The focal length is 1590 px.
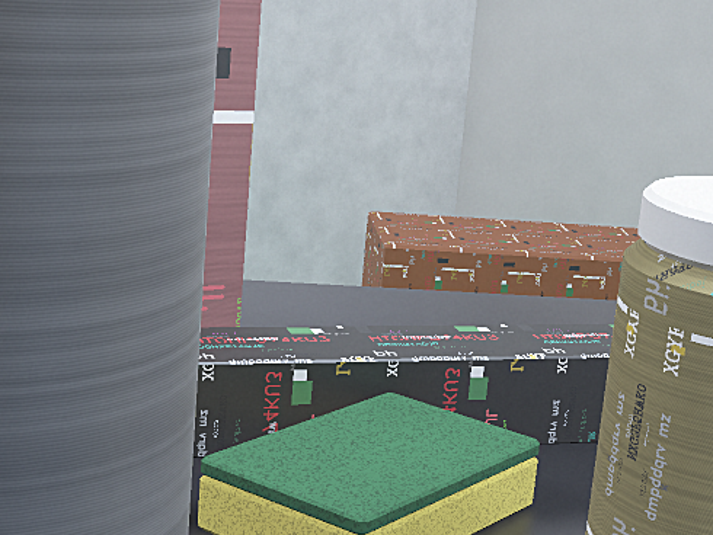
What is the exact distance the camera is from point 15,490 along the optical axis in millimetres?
230

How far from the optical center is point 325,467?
55.7 centimetres

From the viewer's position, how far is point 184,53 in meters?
0.23

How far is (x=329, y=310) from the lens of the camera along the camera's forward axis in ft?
2.79

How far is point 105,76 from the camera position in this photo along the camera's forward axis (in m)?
0.22

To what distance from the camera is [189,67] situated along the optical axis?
9.30 inches

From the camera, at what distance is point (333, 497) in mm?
530

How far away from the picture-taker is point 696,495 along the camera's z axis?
421mm

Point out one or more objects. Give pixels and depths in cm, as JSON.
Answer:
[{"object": "sponge", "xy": [367, 487], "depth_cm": 54.1}, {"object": "box", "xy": [408, 362], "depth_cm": 64.5}]
